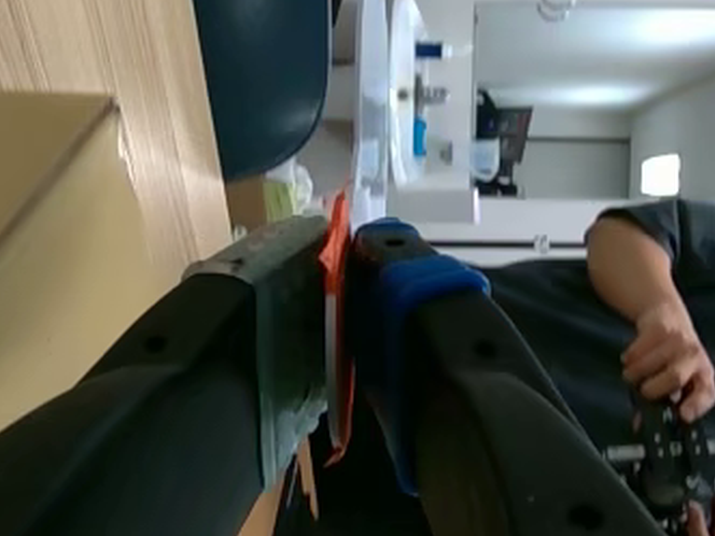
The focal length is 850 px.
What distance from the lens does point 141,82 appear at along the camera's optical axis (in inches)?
18.49

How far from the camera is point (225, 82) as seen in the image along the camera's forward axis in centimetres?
60.8

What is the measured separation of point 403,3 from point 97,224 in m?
2.47

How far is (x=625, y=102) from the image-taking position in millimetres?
3305

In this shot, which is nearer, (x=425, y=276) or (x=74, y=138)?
(x=425, y=276)

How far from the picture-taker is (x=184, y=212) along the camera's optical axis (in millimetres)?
549

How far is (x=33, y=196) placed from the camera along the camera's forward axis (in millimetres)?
158

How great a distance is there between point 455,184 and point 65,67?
235.6 cm

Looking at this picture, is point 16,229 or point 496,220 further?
point 496,220

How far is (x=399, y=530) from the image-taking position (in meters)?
1.03

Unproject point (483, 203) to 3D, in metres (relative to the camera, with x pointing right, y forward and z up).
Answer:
(0.412, 2.723, 0.211)

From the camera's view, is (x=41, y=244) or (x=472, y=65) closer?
(x=41, y=244)

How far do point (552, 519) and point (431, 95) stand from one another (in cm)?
282.7

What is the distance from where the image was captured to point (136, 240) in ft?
0.66

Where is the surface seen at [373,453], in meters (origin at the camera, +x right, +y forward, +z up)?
(0.023, 1.109, -0.240)

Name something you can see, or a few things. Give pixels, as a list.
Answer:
- disc (371,74)

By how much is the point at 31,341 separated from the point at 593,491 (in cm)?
11.8

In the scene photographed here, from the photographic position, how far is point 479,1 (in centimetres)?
280.1
